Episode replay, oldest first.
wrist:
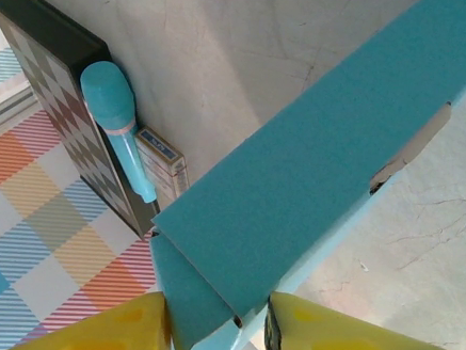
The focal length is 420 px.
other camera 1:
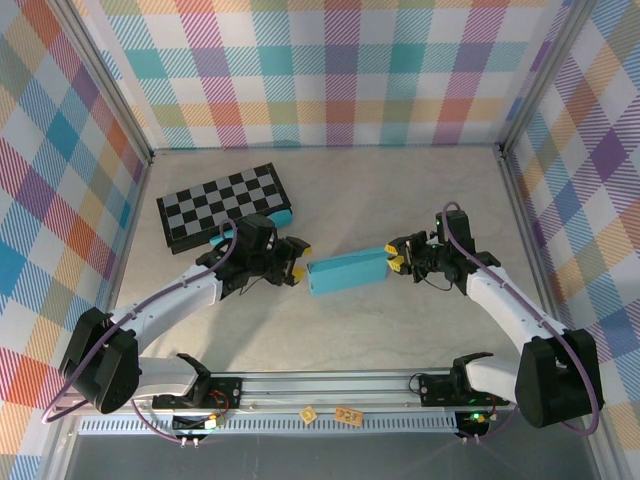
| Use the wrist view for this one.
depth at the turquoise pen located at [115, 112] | 400 mm |
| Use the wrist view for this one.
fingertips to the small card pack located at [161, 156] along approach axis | 311 mm |
